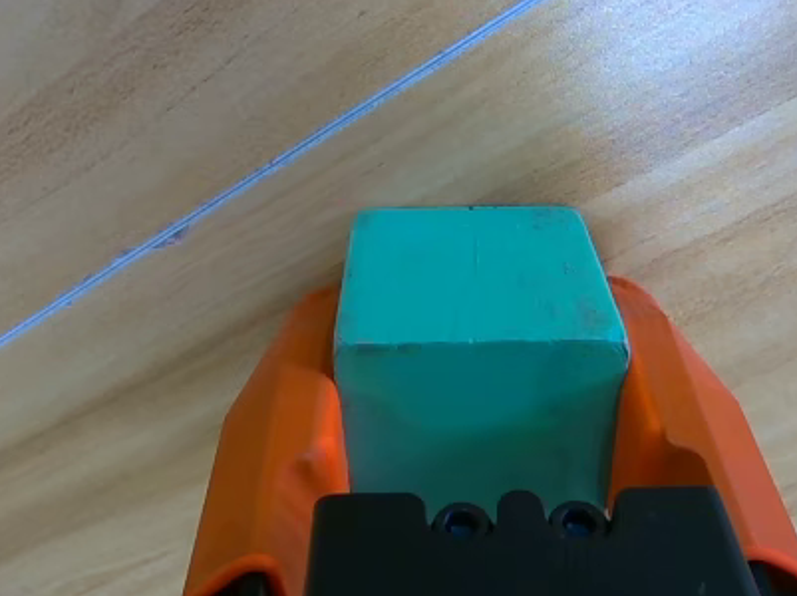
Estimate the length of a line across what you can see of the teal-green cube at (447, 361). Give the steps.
True size ≈ 4.0 cm
Opposite edges: (334, 361), (627, 361)
Size in pixels = 627 - 334 = 293 px
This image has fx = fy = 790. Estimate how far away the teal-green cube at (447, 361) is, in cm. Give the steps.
Depth = focal length · true size / size in pixels = 790 · 4.0 / 293 = 10.8 cm
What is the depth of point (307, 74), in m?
0.127
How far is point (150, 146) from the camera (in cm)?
13.4
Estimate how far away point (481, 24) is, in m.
0.123
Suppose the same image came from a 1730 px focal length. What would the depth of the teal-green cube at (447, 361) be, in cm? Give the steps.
Depth = focal length · true size / size in pixels = 1730 · 4.0 / 293 = 23.6 cm
